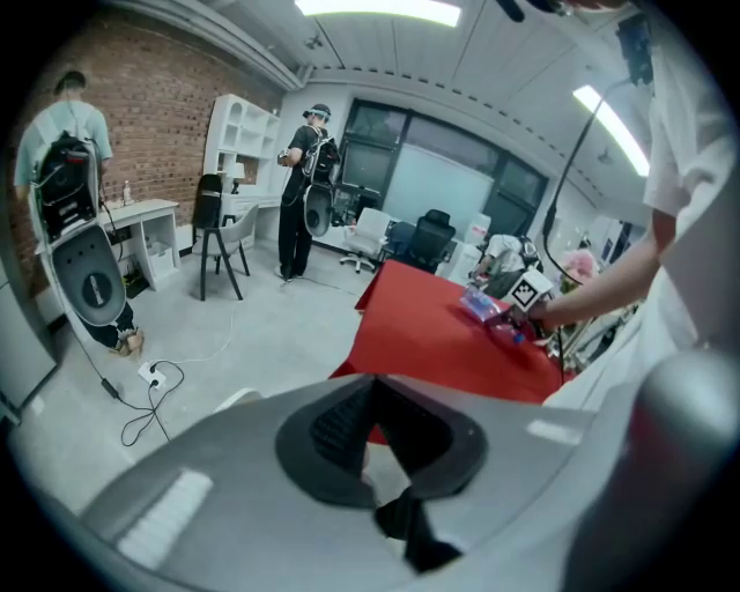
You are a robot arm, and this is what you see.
The surface at x=221, y=360 and the surface at x=242, y=221: which is further from the camera?
[A] the surface at x=242, y=221
[B] the surface at x=221, y=360
A
Which is closer to where the photo was taken from, the surface at x=488, y=300 or the surface at x=296, y=377?
[A] the surface at x=488, y=300
[B] the surface at x=296, y=377
A
Depth comparison between the surface at x=273, y=310 and the surface at x=423, y=238: which is farther?
[A] the surface at x=423, y=238
[B] the surface at x=273, y=310
A
Compute the norm of the vector from the surface at x=488, y=300 to the surface at x=242, y=221.
[A] 152.3 cm
[B] 332.1 cm
A
